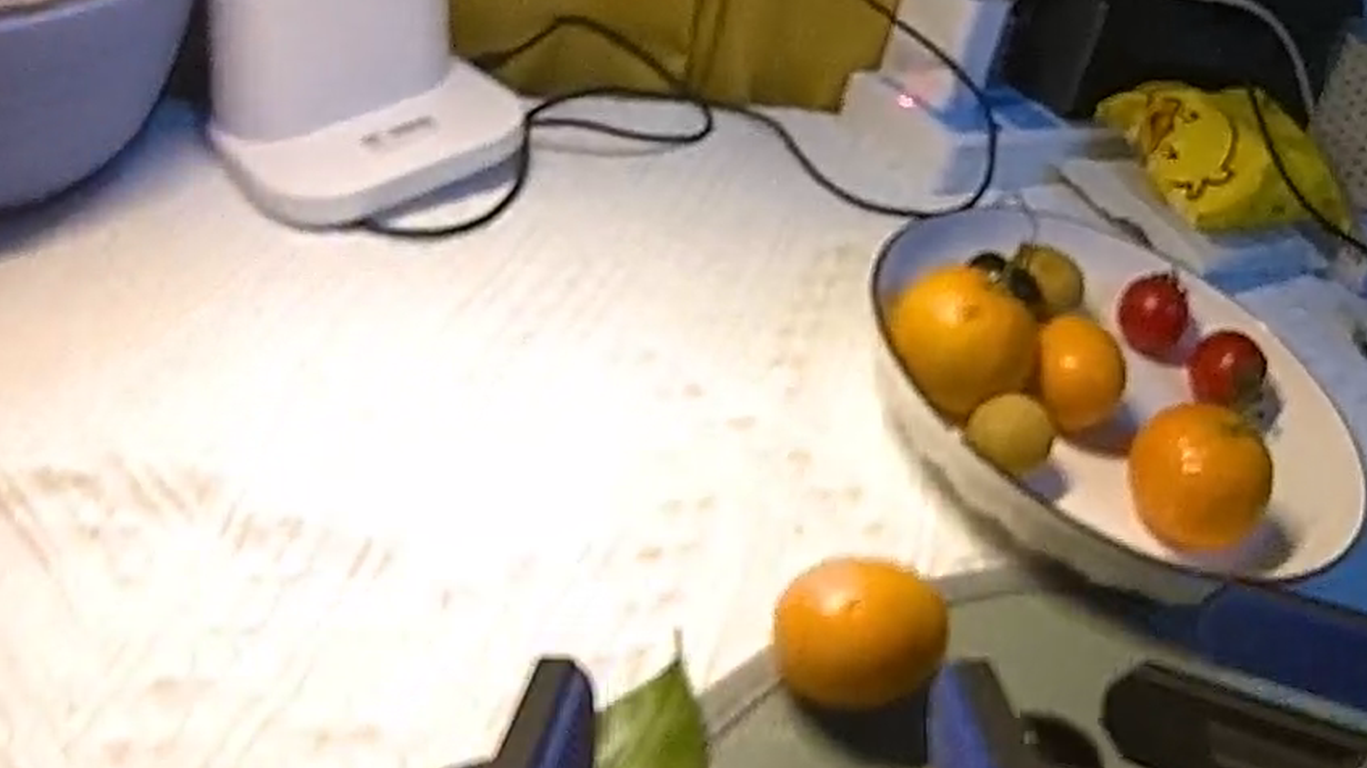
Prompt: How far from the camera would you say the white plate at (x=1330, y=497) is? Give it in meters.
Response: 0.287

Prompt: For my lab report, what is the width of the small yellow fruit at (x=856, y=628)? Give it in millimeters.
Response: 36

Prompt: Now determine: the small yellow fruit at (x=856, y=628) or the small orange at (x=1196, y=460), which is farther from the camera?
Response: small orange

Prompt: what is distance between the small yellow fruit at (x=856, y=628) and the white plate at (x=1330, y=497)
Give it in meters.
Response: 0.196

